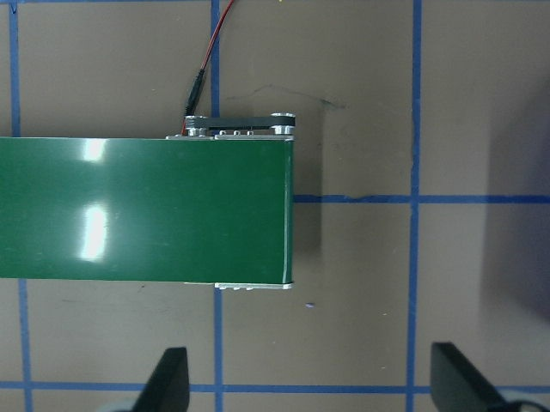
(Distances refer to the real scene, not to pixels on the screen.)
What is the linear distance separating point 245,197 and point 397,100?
0.713 feet

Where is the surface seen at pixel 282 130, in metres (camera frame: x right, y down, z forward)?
(0.004, -0.078, 0.409)

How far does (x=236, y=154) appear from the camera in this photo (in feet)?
1.35

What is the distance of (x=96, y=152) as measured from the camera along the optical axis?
41.5 centimetres

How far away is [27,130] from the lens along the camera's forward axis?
480mm

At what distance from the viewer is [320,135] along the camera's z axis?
1.558ft

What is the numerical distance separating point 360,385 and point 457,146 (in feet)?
1.04

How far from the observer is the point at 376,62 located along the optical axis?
46.8 cm

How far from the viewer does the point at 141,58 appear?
47.2 centimetres

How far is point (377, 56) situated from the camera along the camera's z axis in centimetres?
46.7

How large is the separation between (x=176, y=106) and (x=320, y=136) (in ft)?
0.57

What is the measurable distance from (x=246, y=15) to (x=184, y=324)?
0.38 metres

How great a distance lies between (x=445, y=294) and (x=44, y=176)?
18.82 inches

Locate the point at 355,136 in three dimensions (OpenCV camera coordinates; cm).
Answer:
(9.2, -8.3, 47.4)

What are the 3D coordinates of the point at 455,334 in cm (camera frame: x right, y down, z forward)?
(21.9, 15.9, 49.0)

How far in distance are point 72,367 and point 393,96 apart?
520mm

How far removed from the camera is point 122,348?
1.635 ft

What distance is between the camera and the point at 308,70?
470 millimetres
